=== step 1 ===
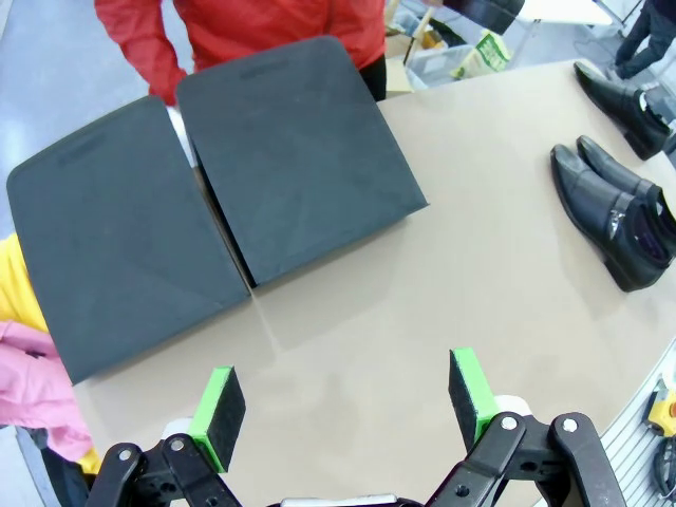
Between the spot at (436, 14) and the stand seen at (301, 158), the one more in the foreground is the stand seen at (301, 158).
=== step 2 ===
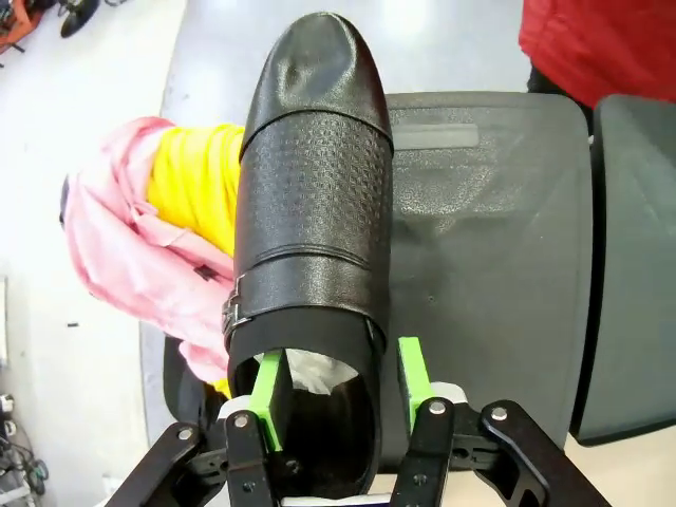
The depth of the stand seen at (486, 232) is twenty-two centimetres.
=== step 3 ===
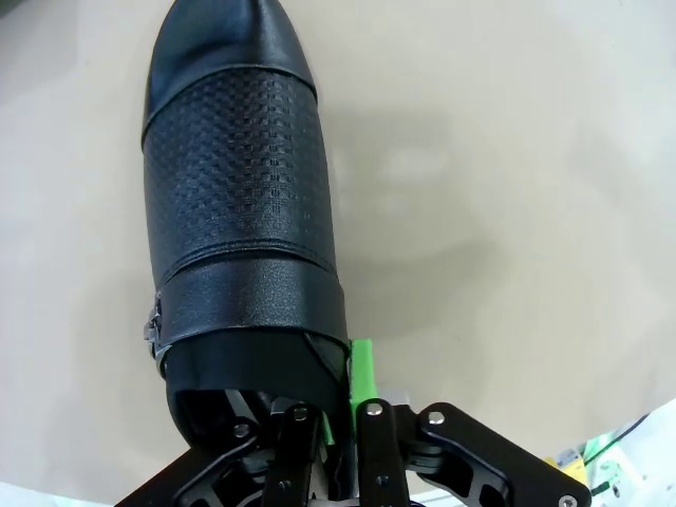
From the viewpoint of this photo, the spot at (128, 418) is twenty-two centimetres away.
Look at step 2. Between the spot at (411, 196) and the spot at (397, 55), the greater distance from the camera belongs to the spot at (397, 55).
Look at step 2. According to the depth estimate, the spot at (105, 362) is one hundred forty-two centimetres from the camera.
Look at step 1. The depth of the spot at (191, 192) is thirty-six centimetres.
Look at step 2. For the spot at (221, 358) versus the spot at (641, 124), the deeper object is the spot at (221, 358).
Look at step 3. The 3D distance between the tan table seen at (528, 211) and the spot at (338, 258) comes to eleven centimetres.
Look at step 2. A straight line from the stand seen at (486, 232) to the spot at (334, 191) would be eleven centimetres long.
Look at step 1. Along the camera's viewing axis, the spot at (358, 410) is forty centimetres out.
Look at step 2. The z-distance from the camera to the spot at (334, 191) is sixteen centimetres.
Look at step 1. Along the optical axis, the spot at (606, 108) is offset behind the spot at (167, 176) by twenty-eight centimetres.
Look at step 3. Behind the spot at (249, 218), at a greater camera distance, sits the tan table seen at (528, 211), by eight centimetres.
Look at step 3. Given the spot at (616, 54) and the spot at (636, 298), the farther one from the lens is the spot at (636, 298).
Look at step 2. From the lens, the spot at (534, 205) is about twenty-one centimetres away.
